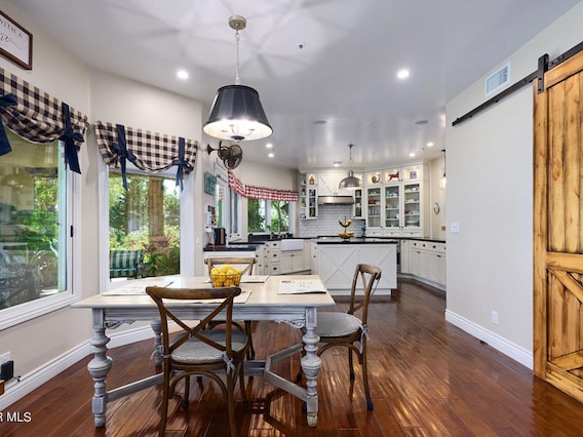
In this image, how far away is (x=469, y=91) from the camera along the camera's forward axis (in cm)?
357

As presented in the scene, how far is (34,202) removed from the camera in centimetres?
249

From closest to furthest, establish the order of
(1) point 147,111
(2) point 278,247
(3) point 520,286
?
(3) point 520,286 → (1) point 147,111 → (2) point 278,247

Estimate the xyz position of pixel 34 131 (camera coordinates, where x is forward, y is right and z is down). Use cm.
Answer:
(231, -189, -64)

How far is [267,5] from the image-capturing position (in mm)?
2196

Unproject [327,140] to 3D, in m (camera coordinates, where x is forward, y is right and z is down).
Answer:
(5.75, 0.65, -1.41)

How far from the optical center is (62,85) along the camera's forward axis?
106 inches

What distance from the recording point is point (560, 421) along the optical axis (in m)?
1.97

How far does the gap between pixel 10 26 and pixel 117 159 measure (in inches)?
48.8

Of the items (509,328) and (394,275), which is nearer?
(509,328)

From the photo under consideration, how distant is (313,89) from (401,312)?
3144 mm

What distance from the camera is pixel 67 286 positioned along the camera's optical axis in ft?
9.09

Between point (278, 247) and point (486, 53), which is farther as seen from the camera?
point (278, 247)

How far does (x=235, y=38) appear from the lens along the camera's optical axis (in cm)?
259

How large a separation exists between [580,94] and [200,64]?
3.00 metres

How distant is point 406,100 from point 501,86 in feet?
3.53

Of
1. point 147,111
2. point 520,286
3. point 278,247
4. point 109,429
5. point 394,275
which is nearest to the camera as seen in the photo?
point 109,429

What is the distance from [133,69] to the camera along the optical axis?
3.07 meters

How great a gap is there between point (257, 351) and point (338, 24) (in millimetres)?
2901

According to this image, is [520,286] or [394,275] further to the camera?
[394,275]

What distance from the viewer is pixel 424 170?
7253mm

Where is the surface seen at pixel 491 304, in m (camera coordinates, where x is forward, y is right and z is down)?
(3.23, 1.99, 0.86)

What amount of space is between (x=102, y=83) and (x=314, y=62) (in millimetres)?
2097
